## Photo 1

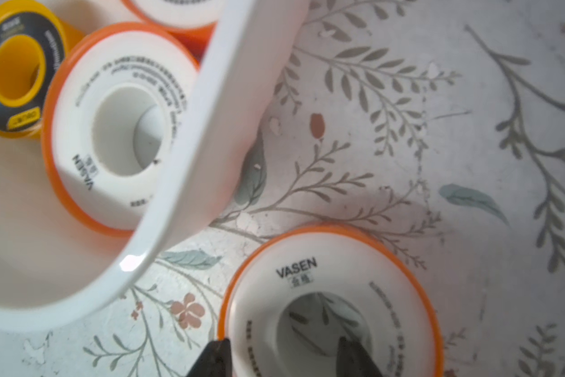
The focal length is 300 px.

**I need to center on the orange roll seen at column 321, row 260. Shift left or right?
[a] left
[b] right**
b

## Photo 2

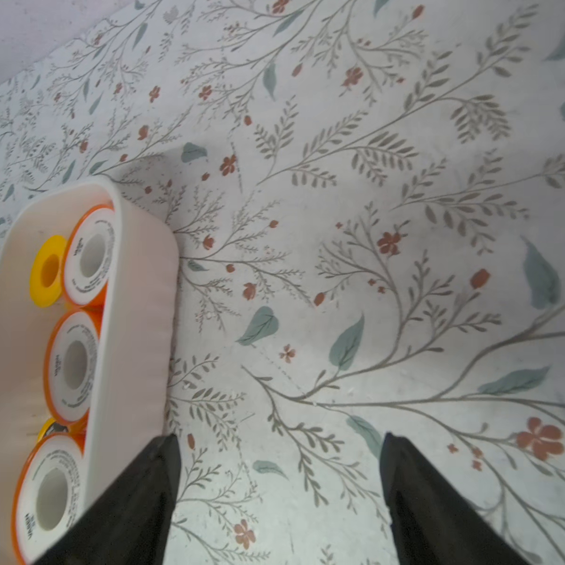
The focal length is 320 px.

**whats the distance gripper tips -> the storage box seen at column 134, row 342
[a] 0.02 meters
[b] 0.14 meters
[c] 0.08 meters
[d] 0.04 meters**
b

